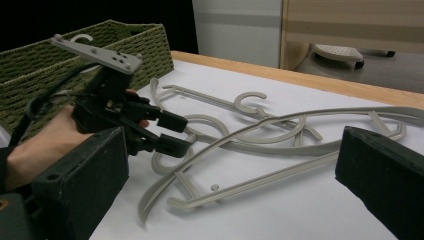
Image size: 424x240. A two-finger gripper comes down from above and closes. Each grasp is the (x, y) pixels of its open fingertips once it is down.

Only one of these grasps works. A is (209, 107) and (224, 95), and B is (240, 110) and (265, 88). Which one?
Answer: A

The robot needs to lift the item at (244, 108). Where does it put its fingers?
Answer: [[212, 109], [226, 95]]

